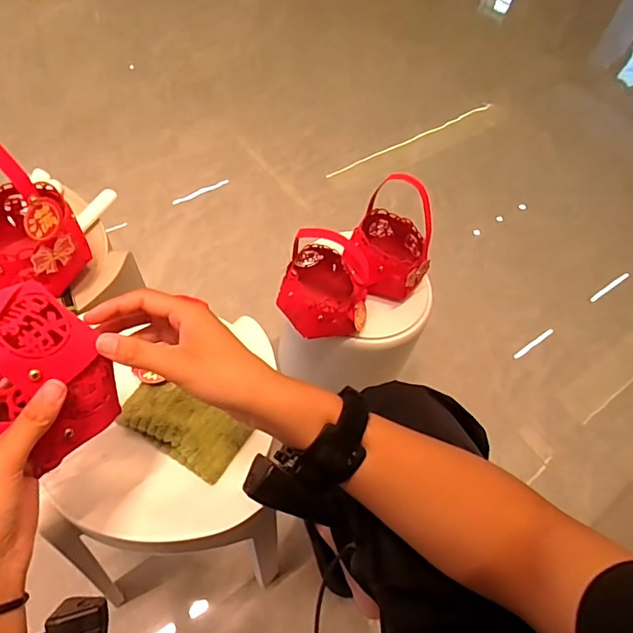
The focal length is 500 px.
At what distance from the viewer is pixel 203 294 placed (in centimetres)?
112.3

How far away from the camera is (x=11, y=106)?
134.1 cm

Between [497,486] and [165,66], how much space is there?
1600 mm

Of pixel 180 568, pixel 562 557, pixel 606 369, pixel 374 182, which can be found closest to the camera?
pixel 562 557

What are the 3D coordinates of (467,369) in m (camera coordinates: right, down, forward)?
(0.321, 0.114, 1.109)

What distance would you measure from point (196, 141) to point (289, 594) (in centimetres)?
113.2

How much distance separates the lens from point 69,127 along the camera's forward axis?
52.19 inches

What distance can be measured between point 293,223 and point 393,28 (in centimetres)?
97.3

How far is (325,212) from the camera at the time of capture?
1314 millimetres

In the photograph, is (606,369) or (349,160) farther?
(349,160)

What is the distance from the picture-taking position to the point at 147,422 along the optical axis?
0.492 meters

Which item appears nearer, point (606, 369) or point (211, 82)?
point (606, 369)

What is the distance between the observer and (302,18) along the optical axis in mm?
1848

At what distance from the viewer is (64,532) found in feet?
1.522

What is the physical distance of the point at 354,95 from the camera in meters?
1.610

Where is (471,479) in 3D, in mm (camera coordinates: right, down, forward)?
(108, 115, 367)

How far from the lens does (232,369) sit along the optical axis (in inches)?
13.37

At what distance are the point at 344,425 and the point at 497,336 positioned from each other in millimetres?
858

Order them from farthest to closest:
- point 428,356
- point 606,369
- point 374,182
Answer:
point 374,182 → point 606,369 → point 428,356

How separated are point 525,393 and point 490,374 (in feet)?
0.288

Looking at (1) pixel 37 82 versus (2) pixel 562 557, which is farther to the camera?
(1) pixel 37 82

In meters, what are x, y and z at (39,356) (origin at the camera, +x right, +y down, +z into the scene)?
(-0.178, 0.025, 0.312)

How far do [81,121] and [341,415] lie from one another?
134.0cm
